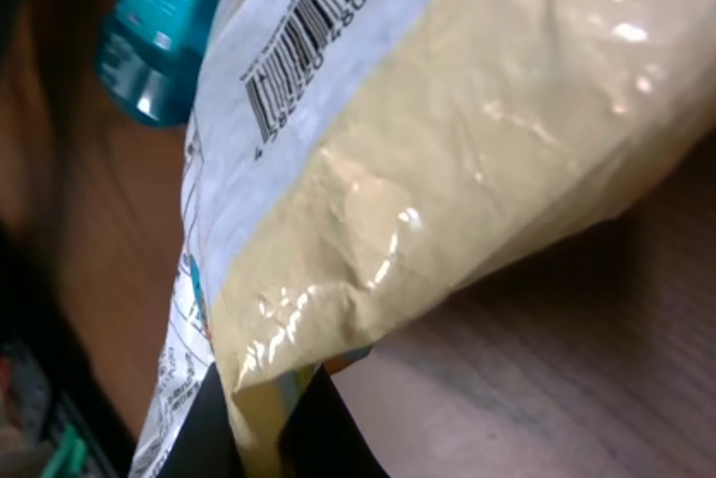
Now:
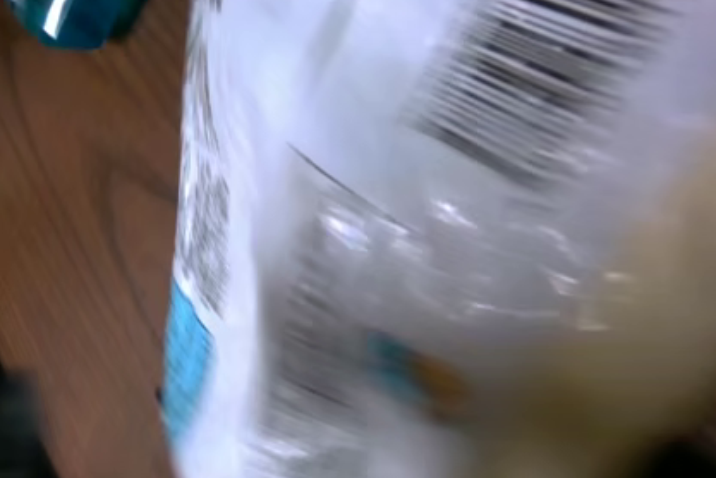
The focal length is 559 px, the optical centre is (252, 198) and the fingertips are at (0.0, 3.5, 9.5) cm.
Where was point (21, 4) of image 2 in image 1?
[126, 96]
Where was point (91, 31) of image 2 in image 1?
[179, 110]
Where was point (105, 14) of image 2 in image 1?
[187, 96]
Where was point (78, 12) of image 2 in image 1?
[170, 97]
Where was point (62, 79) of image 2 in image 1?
[156, 157]
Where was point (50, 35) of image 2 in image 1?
[152, 117]
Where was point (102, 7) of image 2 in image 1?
[189, 90]
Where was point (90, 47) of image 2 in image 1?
[179, 122]
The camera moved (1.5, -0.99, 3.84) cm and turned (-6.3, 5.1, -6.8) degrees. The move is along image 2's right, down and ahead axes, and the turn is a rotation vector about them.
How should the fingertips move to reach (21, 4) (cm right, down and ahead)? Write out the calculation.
In image 1: (126, 96)
Lens distortion: small
With the camera's turn undone = (126, 96) rotated by (6.3, -5.1, 6.8) degrees = (86, 10)
Parallax in x = 86 − 21 = 65 px
Pixels from centre = 86 − 252 = -166 px
Depth = (focal length × move right − pixels from centre × move ahead) ÷ parallax = (559 × 1.5 − (-166) × 3.84) ÷ 65 = (838.5 − (-637.44)) ÷ 65 = 1475.94 ÷ 65 = 22.7 cm
Right of the camera = (x − centre x) × depth ÷ focal length = (21 − 252) × 22.7 ÷ 559 = -9.4 cm
Down from the camera = (y − centre y) × depth ÷ focal length = (4 − 198) × 22.7 ÷ 559 = -7.9 cm
From the fingertips = (right, down, depth) − fingertips = (-9.4, -7.9, 22.7) − (0.0, 3.5, 9.5) = (-9.4, -11.4, 13.2) cm
Between the fingers? no
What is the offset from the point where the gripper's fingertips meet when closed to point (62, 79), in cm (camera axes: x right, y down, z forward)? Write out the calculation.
In image 1: (156, 157)
Lens distortion: small
With the camera's turn undone = (156, 157) rotated by (6.3, -5.1, 6.8) degrees = (111, 79)
Parallax in x = 111 − 62 = 49 px
Pixels from centre = 111 − 252 = -141 px
Depth = (focal length × move right − pixels from centre × move ahead) ÷ parallax = (559 × 1.5 − (-141) × 3.84) ÷ 49 = (838.5 − (-541.44)) ÷ 49 = 1379.94 ÷ 49 = 28.2 cm
Right of the camera = (x − centre x) × depth ÷ focal length = (62 − 252) × 28.2 ÷ 559 = -9.6 cm
Down from the camera = (y − centre y) × depth ÷ focal length = (79 − 198) × 28.2 ÷ 559 = -6.0 cm
From the fingertips = (right, down, depth) − fingertips = (-9.6, -6.0, 28.2) − (0.0, 3.5, 9.5) = (-9.6, -9.5, 18.7) cm
Between the fingers? no
